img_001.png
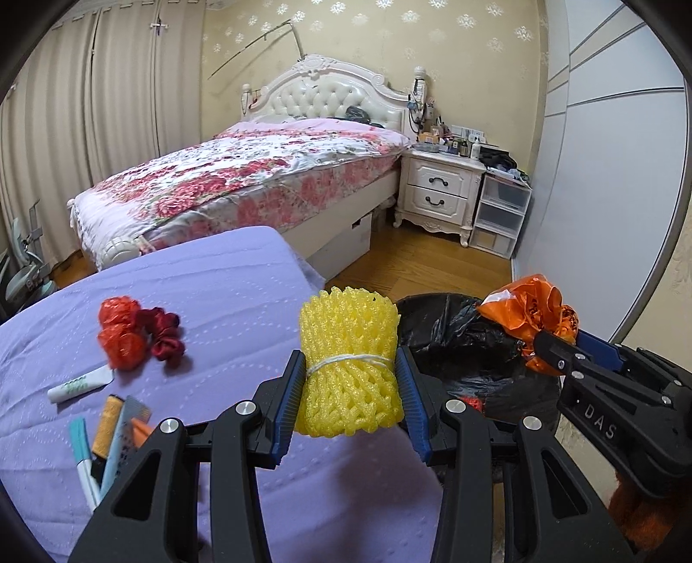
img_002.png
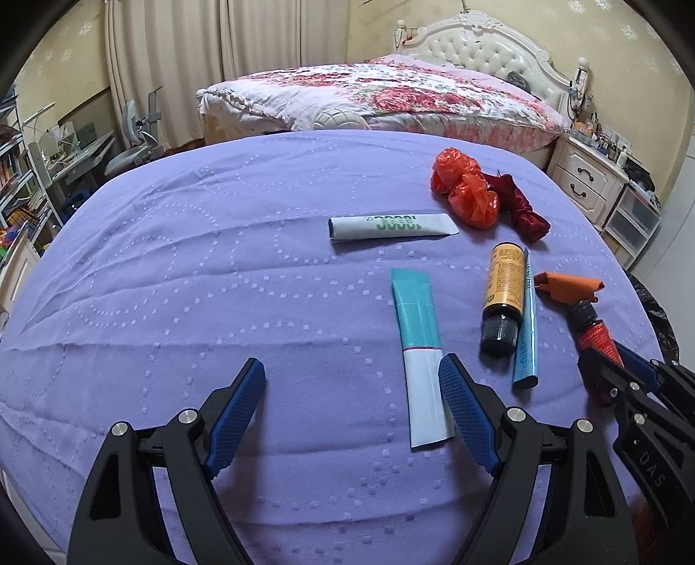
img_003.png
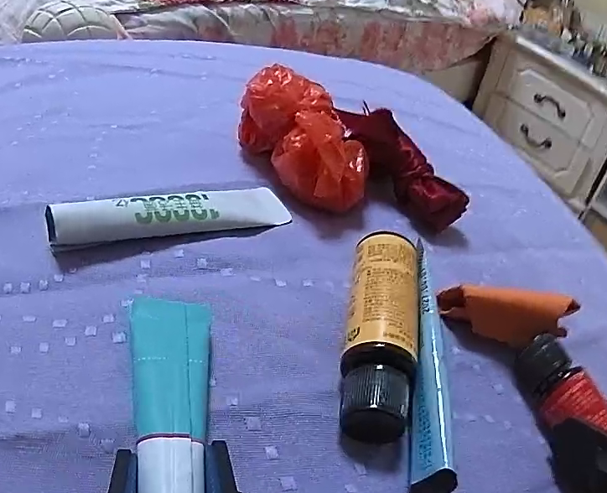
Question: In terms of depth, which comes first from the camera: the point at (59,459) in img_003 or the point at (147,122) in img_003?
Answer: The point at (59,459) in img_003

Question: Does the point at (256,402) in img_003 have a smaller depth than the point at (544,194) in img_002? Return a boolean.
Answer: True

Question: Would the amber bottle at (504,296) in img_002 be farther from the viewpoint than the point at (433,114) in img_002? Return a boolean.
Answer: False

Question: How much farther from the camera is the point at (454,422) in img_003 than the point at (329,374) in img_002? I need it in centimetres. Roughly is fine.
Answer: 3 cm

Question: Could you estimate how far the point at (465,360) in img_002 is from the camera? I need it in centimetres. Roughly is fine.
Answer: 12 cm

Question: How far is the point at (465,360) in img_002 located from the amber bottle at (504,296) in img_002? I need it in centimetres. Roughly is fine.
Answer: 4 cm

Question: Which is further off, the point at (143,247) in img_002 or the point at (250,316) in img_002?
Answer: The point at (143,247) in img_002

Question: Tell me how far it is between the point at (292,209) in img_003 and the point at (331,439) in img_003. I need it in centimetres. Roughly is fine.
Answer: 11 cm

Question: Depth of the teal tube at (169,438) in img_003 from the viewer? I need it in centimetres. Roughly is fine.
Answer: 11 cm

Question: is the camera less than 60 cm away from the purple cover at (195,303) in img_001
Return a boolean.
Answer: True

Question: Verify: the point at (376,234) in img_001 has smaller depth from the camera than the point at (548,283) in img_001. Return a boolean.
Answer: False

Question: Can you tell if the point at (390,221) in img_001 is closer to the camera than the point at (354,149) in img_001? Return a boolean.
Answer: False

